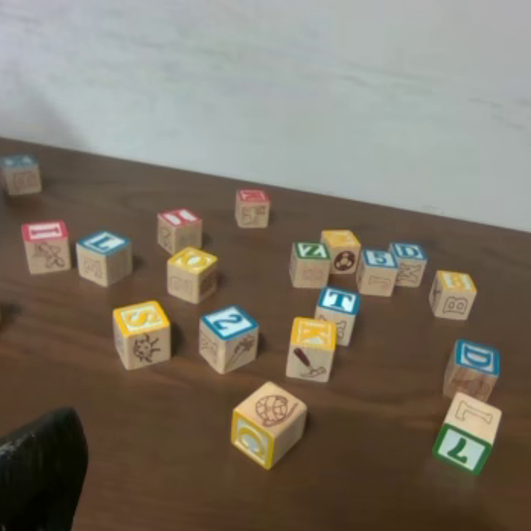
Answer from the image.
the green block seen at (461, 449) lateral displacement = 7.7 centimetres to the right
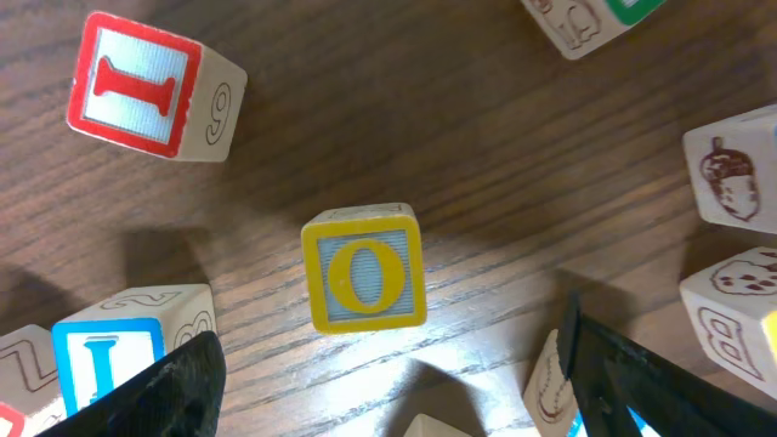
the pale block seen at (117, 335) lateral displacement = 7.0 centimetres to the left
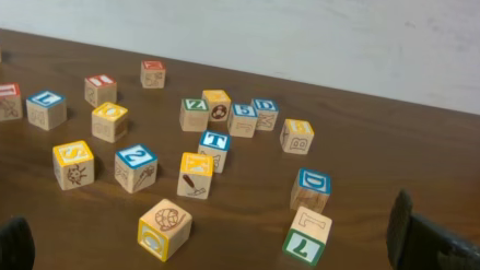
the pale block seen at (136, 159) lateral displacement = 6.9 centimetres to the left
